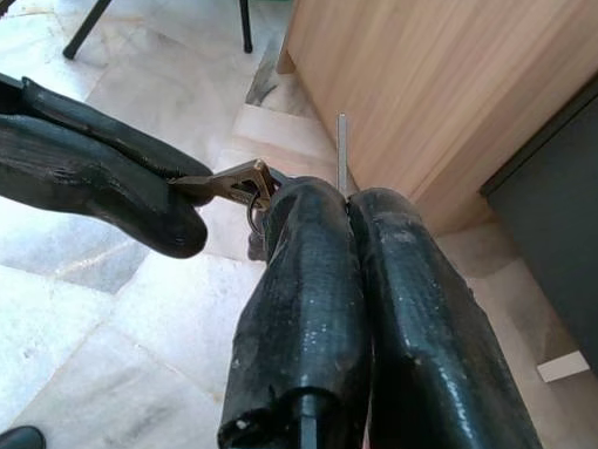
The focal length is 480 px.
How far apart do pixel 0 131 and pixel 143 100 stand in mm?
999

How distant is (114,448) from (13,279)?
1.080 feet

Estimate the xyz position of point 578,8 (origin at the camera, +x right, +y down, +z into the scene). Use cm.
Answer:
(31.5, -24.3, 50.6)

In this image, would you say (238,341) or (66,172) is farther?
(66,172)

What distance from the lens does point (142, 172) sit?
0.498 ft

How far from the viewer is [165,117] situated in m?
1.052

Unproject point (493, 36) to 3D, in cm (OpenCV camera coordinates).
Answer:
(25.5, -24.8, 60.0)

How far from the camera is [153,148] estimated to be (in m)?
0.159

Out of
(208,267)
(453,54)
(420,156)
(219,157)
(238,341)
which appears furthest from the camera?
(219,157)

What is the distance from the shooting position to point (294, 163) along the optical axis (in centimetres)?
107.5

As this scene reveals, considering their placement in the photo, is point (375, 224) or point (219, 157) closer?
point (375, 224)

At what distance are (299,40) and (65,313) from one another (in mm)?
746

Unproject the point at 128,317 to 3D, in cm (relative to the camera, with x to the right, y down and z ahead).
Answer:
(-29.4, 15.9, 82.8)

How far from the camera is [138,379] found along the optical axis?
783 mm

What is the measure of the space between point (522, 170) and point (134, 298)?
715 mm

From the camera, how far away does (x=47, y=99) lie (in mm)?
151

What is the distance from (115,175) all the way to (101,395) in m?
0.724

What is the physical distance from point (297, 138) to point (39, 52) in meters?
0.599

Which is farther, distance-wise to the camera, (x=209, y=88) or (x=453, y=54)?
(x=209, y=88)

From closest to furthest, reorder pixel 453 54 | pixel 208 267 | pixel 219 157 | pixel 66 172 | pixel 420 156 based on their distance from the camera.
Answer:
pixel 66 172
pixel 453 54
pixel 420 156
pixel 208 267
pixel 219 157

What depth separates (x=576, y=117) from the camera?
68.3 centimetres

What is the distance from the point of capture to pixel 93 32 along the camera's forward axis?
3.704 ft

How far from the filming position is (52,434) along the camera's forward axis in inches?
28.30
